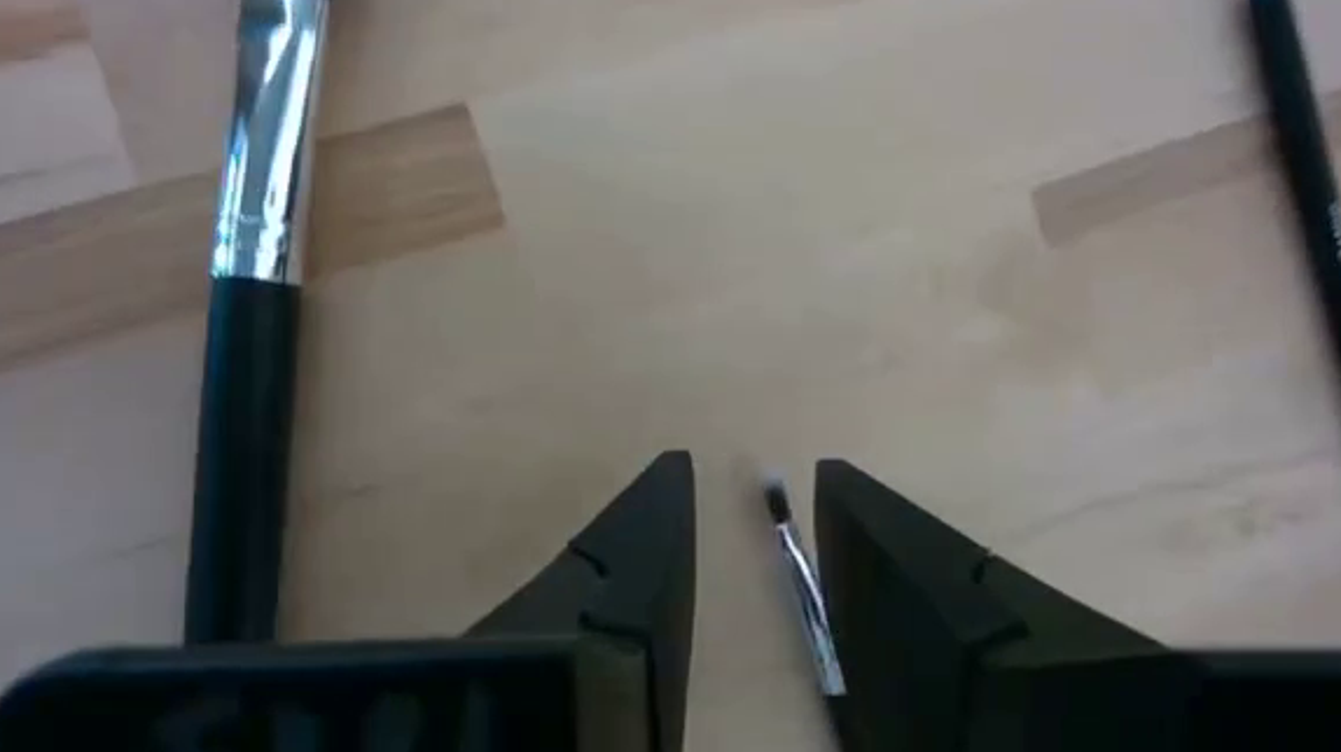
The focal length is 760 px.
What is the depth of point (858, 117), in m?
0.146
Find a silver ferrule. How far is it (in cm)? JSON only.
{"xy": [281, 24], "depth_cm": 12.4}
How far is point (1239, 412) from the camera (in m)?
0.158
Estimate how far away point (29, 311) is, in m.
0.121
